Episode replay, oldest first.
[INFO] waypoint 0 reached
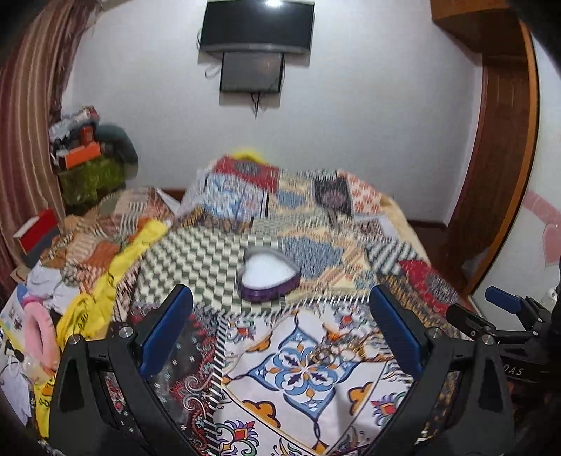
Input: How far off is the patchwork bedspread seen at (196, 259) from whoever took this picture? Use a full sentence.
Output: Measured from the camera, the patchwork bedspread seen at (196, 259) is 347 mm away.
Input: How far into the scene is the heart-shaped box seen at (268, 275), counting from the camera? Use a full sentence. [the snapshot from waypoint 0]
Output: Judging by eye, the heart-shaped box seen at (268, 275) is 328 mm from the camera.
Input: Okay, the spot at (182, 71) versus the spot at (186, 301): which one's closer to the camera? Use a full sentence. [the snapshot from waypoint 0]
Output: Comparing the spot at (182, 71) and the spot at (186, 301), the smaller distance from the camera belongs to the spot at (186, 301).
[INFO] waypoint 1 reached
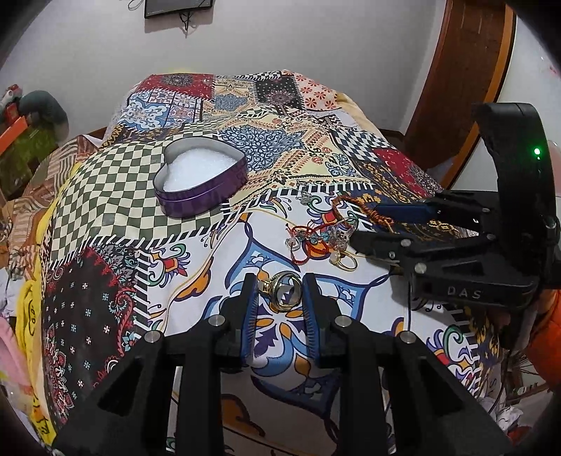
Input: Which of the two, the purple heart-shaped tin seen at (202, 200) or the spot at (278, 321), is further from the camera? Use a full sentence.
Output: Of the purple heart-shaped tin seen at (202, 200) and the spot at (278, 321), the one farther from the camera is the purple heart-shaped tin seen at (202, 200).
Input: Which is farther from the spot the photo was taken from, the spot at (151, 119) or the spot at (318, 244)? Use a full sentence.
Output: When the spot at (151, 119) and the spot at (318, 244) are compared by camera distance, the farther is the spot at (151, 119).
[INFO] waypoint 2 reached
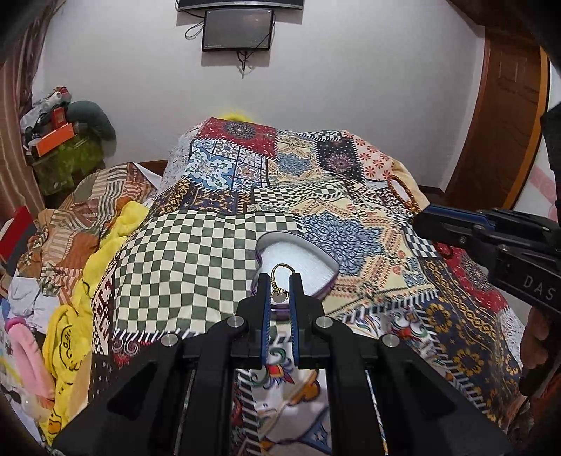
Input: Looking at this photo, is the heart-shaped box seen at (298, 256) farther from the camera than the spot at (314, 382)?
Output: yes
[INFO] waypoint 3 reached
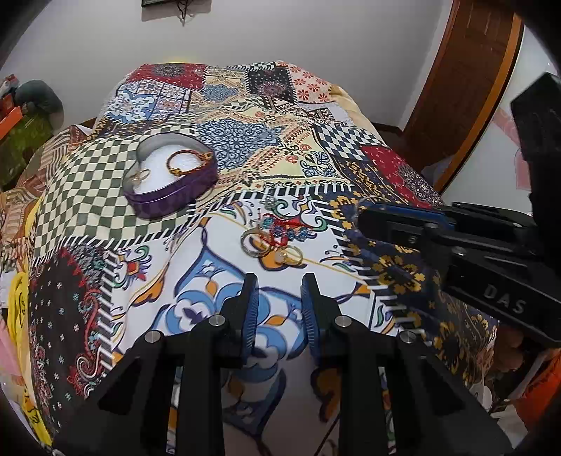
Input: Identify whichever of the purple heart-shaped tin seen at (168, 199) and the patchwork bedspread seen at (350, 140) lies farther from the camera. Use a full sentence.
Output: Seen from the camera, of the purple heart-shaped tin seen at (168, 199) and the patchwork bedspread seen at (350, 140) the further one is the patchwork bedspread.
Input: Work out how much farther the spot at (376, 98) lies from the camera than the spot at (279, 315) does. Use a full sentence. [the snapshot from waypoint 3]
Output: From the camera, the spot at (376, 98) is more distant than the spot at (279, 315) by 1427 mm.
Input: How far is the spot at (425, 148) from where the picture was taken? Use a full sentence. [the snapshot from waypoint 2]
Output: Looking through the camera, the spot at (425, 148) is about 1524 mm away.
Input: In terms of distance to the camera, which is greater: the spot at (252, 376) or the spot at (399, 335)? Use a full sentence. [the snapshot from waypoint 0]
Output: When the spot at (252, 376) and the spot at (399, 335) are compared by camera distance, the farther is the spot at (252, 376).
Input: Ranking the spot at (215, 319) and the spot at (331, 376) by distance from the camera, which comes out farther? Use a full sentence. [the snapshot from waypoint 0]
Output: From the camera's viewpoint, the farther of the spot at (215, 319) and the spot at (331, 376) is the spot at (215, 319).
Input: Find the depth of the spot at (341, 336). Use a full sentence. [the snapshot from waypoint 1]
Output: The z-distance from the camera to the spot at (341, 336) is 70 mm.
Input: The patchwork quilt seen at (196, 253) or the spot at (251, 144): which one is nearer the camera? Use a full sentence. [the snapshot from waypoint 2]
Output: Between the patchwork quilt seen at (196, 253) and the spot at (251, 144), the one closer to the camera is the patchwork quilt seen at (196, 253).
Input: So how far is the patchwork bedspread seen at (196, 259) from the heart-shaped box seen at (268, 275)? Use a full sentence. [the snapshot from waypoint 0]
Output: The straight-line distance between the patchwork bedspread seen at (196, 259) and the heart-shaped box seen at (268, 275) is 129 mm.
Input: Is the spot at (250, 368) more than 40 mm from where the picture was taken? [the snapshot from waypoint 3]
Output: yes
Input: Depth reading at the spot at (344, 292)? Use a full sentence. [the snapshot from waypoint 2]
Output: Looking through the camera, the spot at (344, 292) is about 232 mm away.
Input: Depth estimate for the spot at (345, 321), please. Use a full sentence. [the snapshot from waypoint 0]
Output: Relative to the camera, the spot at (345, 321) sits at a depth of 254 mm.
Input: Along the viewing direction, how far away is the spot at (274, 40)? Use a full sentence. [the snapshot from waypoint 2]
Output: The camera is separated from the spot at (274, 40) by 929 mm.
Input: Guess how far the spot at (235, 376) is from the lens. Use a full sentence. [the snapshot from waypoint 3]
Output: The depth at the spot at (235, 376) is 83 mm.
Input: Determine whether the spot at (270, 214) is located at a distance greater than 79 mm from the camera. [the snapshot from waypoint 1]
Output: yes
